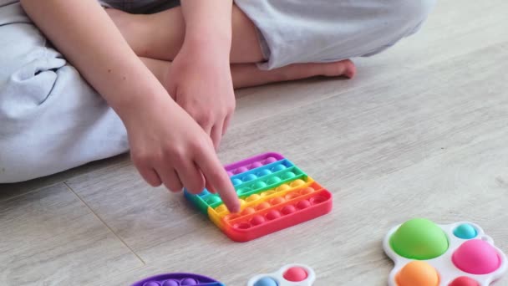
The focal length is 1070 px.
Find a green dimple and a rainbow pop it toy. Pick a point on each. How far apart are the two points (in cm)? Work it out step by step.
Green dimple: pixel (419, 240), depth ≈ 96.7 cm
Rainbow pop it toy: pixel (266, 198), depth ≈ 105.4 cm
Gap in the image plane ≈ 14.2 cm
Depth gap = 105.4 - 96.7 = 8.7 cm
Total distance = √(gap in the image plane² + depth gap²) = √(14.2² + 8.7²) = 16.7 cm
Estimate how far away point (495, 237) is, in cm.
100.6
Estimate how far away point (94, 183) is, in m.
1.128
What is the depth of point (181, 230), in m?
1.041
